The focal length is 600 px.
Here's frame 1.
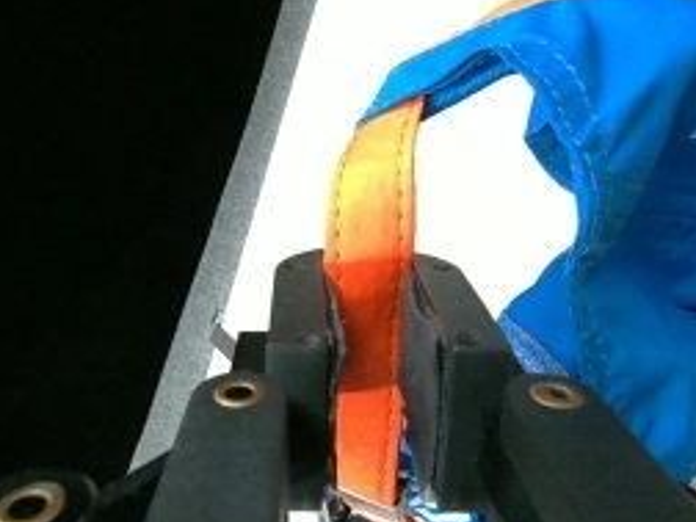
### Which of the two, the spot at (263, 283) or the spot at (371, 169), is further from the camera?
the spot at (263, 283)

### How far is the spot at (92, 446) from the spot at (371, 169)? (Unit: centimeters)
about 150.1 cm

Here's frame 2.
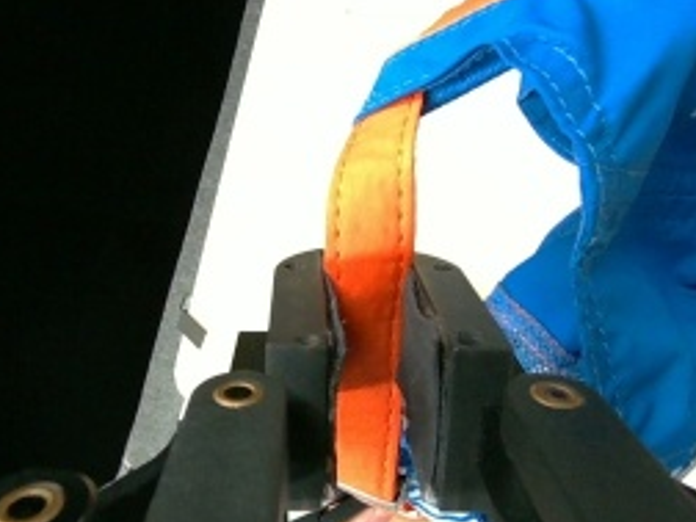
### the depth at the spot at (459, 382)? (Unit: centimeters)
about 7.6 cm

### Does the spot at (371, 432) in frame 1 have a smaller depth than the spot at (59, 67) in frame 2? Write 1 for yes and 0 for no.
1

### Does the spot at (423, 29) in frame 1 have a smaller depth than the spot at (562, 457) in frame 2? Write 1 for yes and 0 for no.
0

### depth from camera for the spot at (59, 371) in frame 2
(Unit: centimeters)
about 126.4 cm

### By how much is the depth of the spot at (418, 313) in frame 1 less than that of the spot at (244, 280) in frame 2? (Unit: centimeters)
45.9 cm

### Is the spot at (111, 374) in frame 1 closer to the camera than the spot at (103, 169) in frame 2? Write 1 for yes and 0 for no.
0

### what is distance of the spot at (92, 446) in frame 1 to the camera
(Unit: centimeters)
about 138.9 cm

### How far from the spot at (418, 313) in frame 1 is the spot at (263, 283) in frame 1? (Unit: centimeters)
about 51.5 cm

